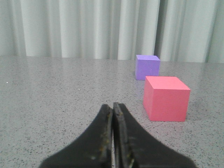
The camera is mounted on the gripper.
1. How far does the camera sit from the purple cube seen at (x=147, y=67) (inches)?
18.4 inches
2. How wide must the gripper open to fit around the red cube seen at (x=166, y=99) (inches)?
3.2 inches
